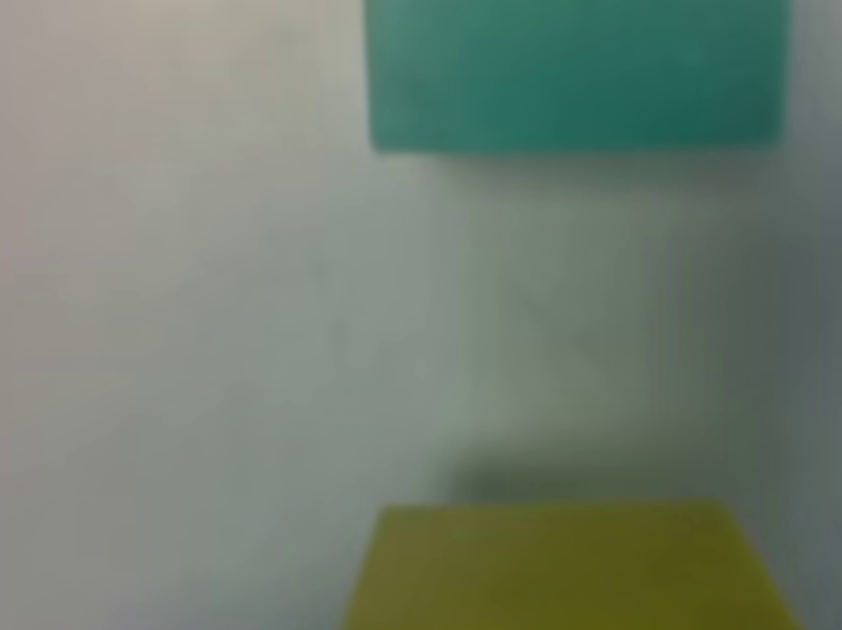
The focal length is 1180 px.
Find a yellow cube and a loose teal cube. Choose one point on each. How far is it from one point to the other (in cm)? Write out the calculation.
Yellow cube: at (567, 619), depth ≈ 10.9 cm
Loose teal cube: at (581, 76), depth ≈ 13.8 cm
Gap across the image ≈ 6.0 cm
Depth gap = 13.8 - 10.9 = 2.9 cm
Straight-line distance = √(gap across the image² + depth gap²) = √(6.0² + 2.9²) = 6.7 cm
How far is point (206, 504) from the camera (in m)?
0.162
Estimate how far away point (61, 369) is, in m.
0.155
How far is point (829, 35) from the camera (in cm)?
14.8
